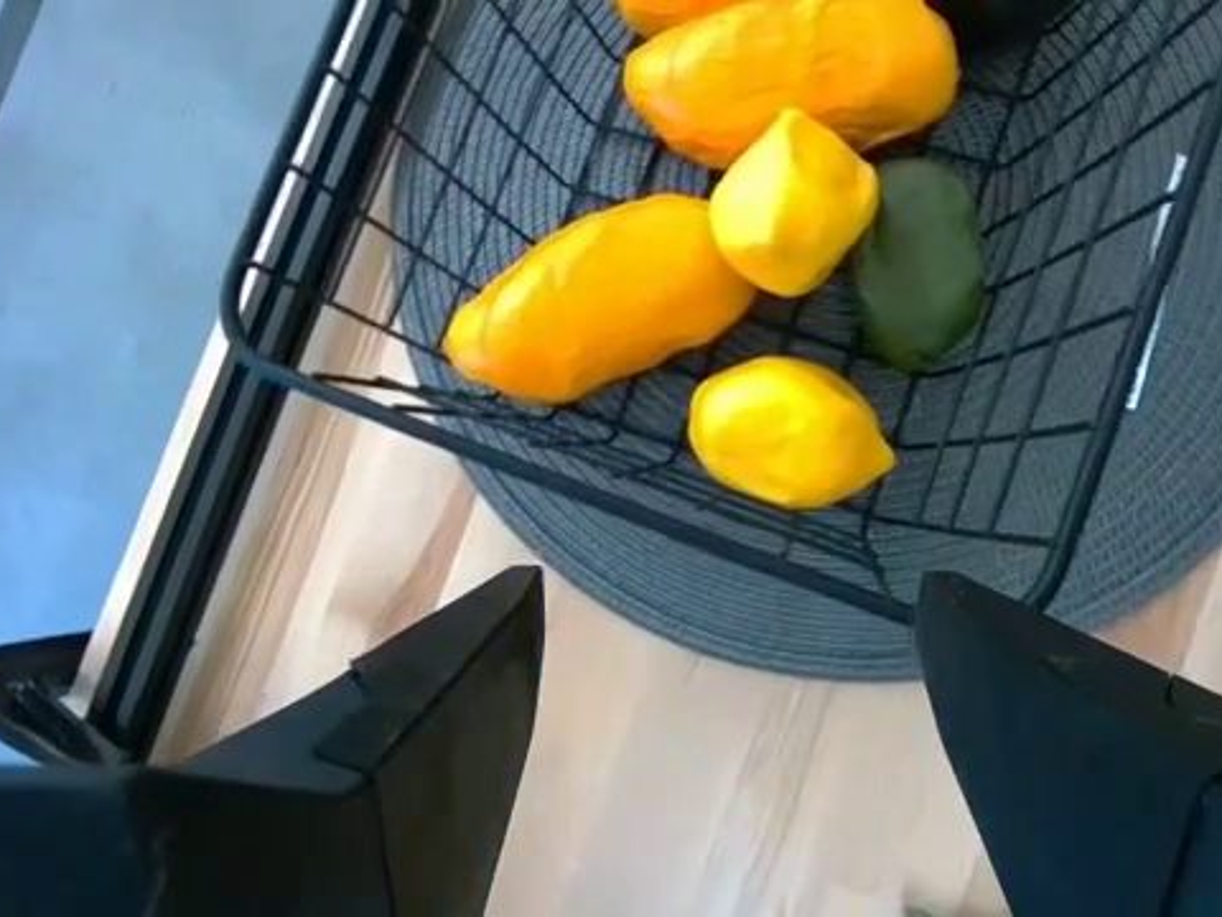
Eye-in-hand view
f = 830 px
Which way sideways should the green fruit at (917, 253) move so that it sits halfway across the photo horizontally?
left
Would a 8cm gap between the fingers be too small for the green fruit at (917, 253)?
nope
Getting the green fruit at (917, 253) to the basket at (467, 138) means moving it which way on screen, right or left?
left
